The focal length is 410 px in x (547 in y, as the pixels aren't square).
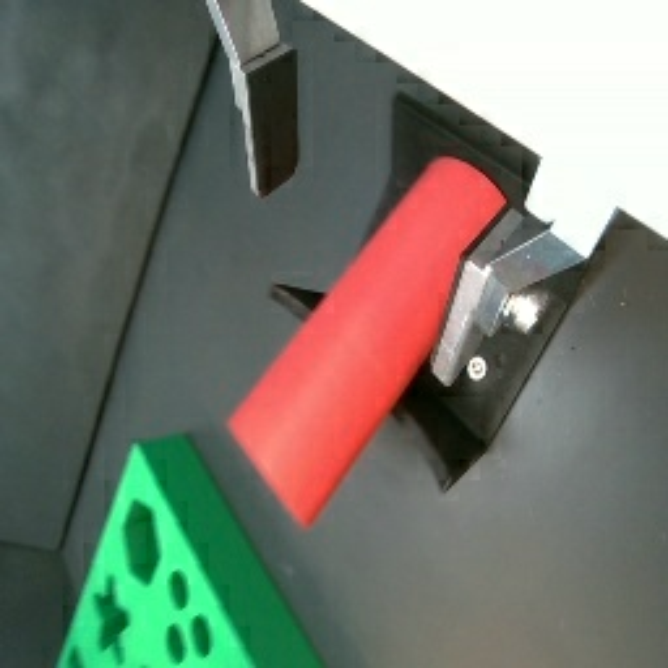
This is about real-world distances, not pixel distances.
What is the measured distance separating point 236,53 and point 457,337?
0.337 ft

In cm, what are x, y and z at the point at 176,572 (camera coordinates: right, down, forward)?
(-11.7, 13.8, 31.6)

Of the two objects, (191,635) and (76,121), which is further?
(76,121)

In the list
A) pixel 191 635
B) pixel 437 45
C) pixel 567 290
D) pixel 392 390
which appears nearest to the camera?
pixel 437 45

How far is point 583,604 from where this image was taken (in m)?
0.207

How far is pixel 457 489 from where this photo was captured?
9.57 inches

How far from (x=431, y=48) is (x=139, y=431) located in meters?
0.422

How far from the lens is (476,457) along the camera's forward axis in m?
0.207

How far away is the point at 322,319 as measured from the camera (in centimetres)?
19.1

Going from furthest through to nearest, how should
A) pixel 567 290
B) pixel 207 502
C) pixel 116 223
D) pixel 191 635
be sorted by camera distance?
pixel 116 223 > pixel 207 502 > pixel 191 635 > pixel 567 290

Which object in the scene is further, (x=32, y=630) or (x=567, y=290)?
(x=32, y=630)

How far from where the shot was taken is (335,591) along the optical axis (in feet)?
0.948

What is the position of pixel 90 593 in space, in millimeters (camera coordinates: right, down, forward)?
(-220, 179, 377)

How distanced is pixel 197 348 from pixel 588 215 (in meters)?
0.336

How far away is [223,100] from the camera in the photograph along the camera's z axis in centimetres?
35.9

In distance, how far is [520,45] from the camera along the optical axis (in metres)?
0.063

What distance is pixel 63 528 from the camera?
499 millimetres

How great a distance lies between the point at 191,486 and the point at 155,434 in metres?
0.089

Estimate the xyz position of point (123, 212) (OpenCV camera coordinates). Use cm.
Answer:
(-19.5, -9.0, 39.2)

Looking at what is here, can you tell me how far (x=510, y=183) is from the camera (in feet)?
0.647

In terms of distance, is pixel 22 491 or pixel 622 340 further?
pixel 22 491

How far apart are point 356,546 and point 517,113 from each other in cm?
25.2

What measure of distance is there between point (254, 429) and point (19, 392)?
15.51 inches
